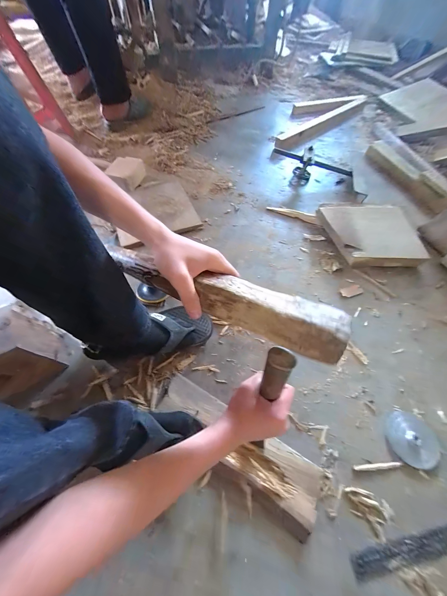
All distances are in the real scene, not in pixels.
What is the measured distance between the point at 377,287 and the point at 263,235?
36.2 cm

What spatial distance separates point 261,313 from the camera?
0.246 metres

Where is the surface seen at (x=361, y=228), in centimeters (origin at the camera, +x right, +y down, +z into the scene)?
(44.4, -22.4, 70.0)

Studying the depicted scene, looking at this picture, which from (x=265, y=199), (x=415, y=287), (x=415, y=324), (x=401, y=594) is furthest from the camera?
(x=265, y=199)

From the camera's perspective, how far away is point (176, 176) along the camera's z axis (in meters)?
0.858

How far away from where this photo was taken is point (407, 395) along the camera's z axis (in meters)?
0.479

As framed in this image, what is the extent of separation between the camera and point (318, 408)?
1.526ft

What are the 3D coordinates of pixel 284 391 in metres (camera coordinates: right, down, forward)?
(0.087, 0.133, 0.309)

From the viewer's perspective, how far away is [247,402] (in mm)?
304

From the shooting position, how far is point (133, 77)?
3.510 feet

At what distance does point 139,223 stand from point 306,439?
49.2 cm

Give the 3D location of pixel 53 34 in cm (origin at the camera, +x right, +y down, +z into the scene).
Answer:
(-75.8, -117.8, 97.2)

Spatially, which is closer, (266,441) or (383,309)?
(266,441)

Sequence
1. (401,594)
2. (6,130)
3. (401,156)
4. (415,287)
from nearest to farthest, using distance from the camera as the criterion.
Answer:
(6,130) → (401,594) → (415,287) → (401,156)

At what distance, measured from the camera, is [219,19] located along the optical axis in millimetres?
1337

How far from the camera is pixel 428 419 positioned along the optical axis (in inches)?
17.91

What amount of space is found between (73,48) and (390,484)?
1.871 meters

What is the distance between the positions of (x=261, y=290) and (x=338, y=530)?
1.458ft

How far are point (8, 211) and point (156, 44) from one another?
1517 millimetres

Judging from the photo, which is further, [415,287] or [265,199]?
[265,199]

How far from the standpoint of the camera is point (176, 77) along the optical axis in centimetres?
114.3

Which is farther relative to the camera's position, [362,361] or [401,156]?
[401,156]

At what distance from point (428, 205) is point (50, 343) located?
4.036ft
